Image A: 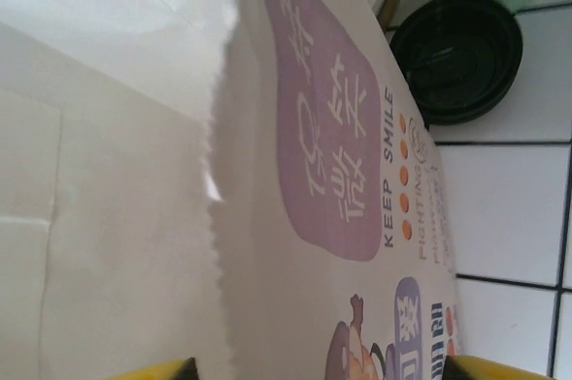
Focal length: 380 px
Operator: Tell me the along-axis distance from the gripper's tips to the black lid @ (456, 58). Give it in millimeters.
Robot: 245 mm
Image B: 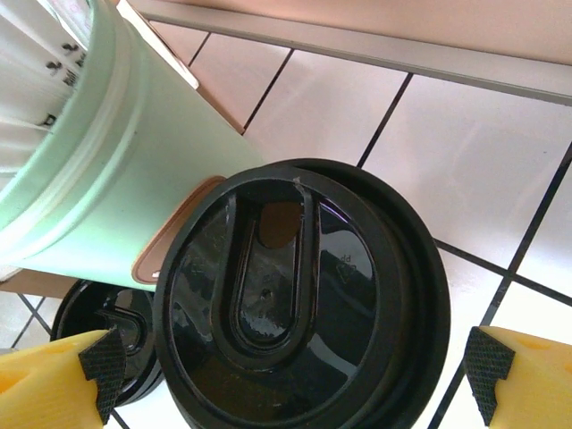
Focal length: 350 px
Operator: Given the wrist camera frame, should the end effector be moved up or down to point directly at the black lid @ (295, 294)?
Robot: up
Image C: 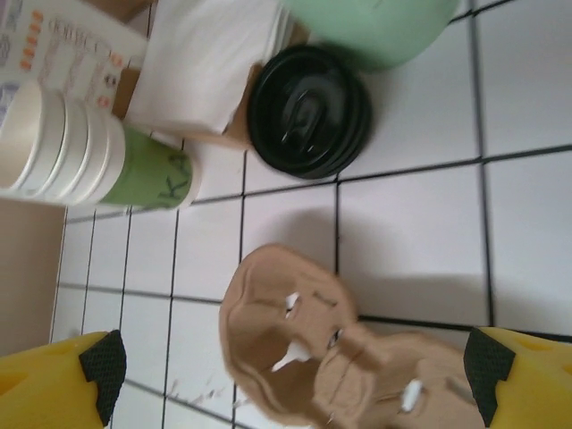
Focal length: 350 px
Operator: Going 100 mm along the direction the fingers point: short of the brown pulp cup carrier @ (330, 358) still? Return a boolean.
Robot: false
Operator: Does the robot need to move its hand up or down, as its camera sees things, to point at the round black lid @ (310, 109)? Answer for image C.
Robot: up
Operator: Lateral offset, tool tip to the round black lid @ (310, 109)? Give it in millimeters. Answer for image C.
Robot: right by 15 mm
